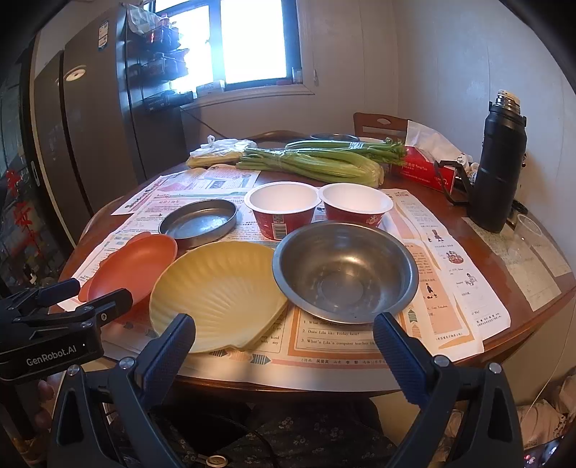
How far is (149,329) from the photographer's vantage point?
19.6 centimetres

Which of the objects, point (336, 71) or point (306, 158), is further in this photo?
point (336, 71)

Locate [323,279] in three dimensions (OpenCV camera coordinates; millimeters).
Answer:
(43, 31, 245)

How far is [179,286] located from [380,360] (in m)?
0.219

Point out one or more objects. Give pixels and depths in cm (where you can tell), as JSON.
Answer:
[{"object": "red tissue box", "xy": [425, 169], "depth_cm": 44.3}, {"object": "black flask", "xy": [499, 162]}]

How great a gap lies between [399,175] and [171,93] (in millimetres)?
1149

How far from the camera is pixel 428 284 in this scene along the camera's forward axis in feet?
0.743

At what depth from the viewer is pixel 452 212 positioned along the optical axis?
0.368 meters

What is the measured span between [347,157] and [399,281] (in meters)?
0.329

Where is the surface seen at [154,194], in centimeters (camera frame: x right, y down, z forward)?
(-33.9, -15.0, 48.8)

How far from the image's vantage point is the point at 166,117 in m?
1.014

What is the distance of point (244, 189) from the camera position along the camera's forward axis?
1.508 feet

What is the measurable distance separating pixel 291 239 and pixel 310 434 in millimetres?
251

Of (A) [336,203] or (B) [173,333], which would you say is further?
(A) [336,203]

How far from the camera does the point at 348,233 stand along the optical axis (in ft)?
0.849

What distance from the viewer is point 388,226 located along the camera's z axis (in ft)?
1.066

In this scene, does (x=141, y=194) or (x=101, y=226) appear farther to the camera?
(x=141, y=194)

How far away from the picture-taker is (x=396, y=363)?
8.0 cm
